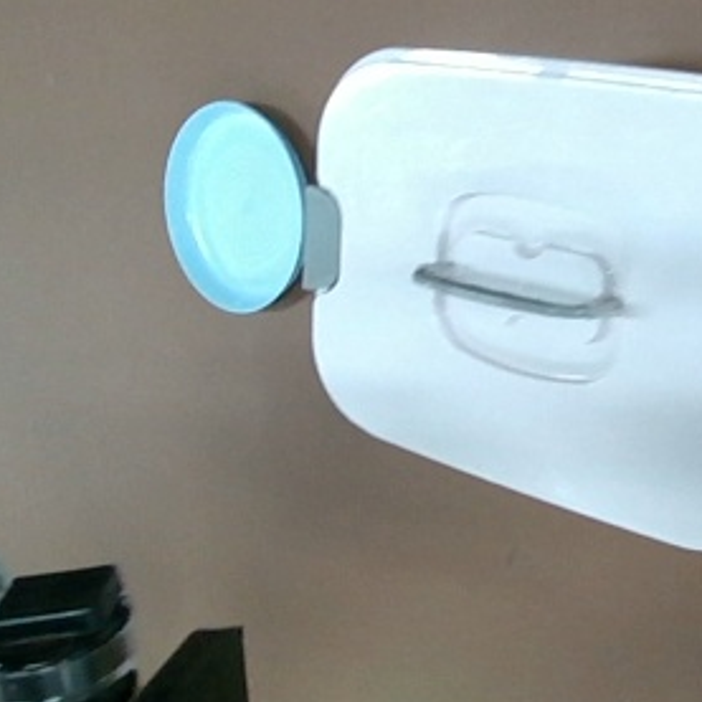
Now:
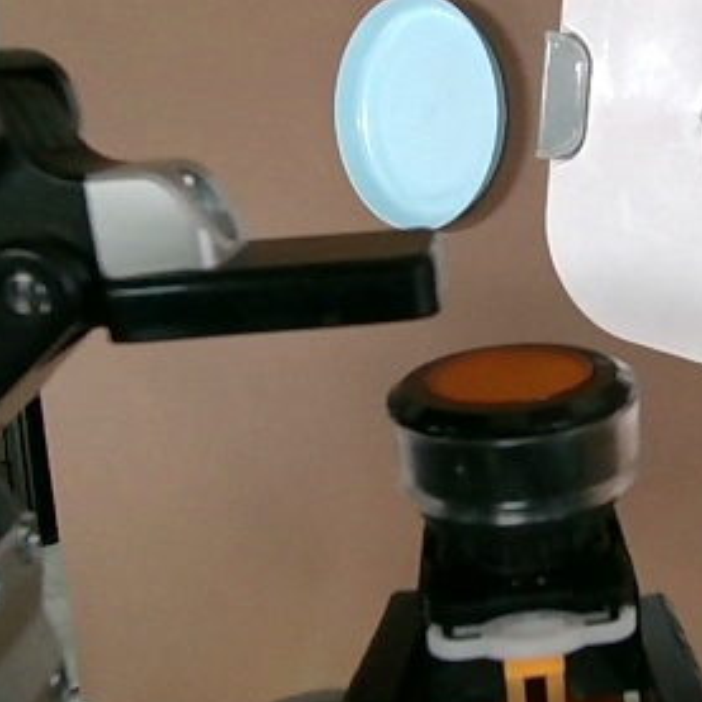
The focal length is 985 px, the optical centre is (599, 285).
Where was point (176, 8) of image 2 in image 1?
[19, 89]
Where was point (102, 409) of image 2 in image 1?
out of view
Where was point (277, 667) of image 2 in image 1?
hidden
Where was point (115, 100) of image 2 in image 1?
out of view
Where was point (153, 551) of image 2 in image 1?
hidden
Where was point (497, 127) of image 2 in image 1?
[303, 226]
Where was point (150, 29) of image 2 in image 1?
out of view
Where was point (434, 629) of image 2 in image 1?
moved
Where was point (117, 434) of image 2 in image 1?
out of view
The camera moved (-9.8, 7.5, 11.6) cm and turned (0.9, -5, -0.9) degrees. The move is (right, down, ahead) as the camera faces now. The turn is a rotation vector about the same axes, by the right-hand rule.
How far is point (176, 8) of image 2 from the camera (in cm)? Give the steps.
Match in image 1: (19, 89)
Lens distortion: small
Corrected for the turn = (19, 89) rotated by (-0.9, 5, 0.9) degrees = (134, 106)
Parallax in y = 106 - 8 = 98 px
Pixels from centre = 106 - 285 = -179 px
Depth = (focal length · move down - pixels from centre · move ahead) / parallax = (985 · 7.5 - (-179) · 11.6) / 98 = (7387.5 - (-2076.4)) / 98 = 9463.9 / 98 = 96.6 cm
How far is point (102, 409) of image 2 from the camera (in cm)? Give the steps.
Match in image 1: out of view, so can't triangulate
Depth ≈ 116.6 cm
